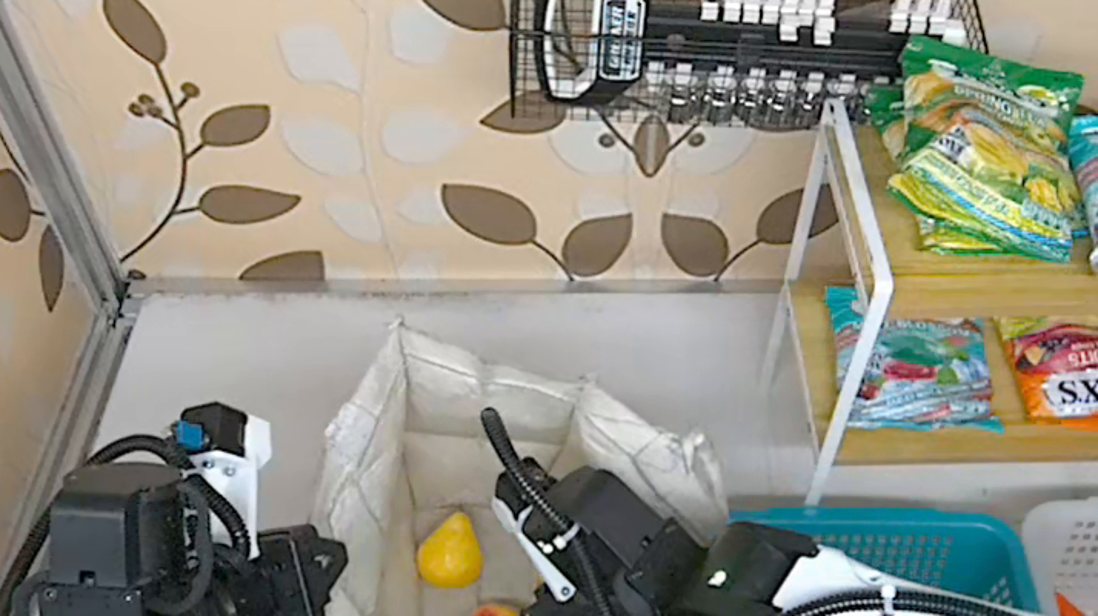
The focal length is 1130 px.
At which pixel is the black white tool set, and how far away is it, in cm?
(602, 31), 85.0 cm
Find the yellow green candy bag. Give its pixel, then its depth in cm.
(991, 151), 76.6 cm
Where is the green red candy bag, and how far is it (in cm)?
(921, 375), 90.1 cm
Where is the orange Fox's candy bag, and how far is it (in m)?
(1088, 375), 0.910 m
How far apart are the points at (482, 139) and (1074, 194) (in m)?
0.557
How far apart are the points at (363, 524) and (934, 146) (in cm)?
46.9
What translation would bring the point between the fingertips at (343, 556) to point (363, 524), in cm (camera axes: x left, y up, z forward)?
-0.5, 1.6, 4.4
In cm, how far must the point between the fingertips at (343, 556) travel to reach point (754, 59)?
47.5
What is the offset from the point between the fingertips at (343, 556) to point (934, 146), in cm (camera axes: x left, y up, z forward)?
-39.5, 27.5, 2.1
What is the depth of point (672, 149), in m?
1.135
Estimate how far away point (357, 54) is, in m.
1.046
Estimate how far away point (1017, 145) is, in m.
0.785
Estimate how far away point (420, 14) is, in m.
1.013
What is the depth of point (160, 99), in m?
1.088
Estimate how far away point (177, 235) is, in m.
1.212
